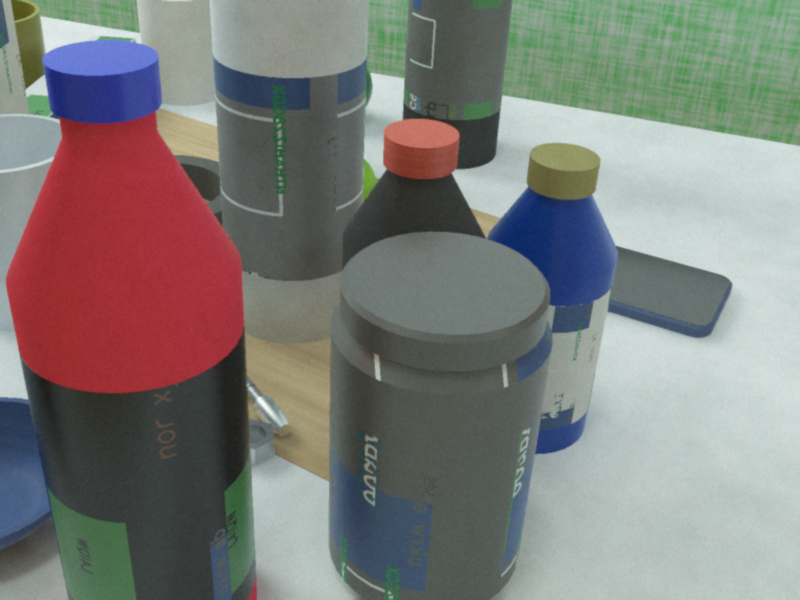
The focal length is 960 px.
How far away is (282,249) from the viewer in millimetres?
492

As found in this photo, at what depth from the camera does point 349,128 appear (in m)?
0.473

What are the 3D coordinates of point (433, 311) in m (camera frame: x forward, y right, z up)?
(0.313, 0.011, -0.004)

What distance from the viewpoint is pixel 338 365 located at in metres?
0.330

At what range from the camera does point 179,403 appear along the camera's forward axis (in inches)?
11.17

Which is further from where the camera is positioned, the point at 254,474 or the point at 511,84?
the point at 511,84

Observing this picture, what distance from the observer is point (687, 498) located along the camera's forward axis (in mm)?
435

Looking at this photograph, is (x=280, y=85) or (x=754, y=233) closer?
(x=280, y=85)

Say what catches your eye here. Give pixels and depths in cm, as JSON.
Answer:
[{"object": "bottle", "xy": [133, 347], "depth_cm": 26.7}, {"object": "jar", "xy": [434, 415], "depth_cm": 31.3}]

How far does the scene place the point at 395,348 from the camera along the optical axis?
30.7 centimetres

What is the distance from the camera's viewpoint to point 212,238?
28.2cm

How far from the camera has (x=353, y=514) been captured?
353 millimetres

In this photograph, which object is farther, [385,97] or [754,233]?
[385,97]

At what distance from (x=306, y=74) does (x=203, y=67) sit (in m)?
0.392

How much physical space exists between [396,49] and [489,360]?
76.6cm

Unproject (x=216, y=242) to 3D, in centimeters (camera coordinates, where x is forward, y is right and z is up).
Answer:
(28.4, -5.4, 1.7)

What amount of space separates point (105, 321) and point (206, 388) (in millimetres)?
40

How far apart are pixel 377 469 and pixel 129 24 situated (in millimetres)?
929
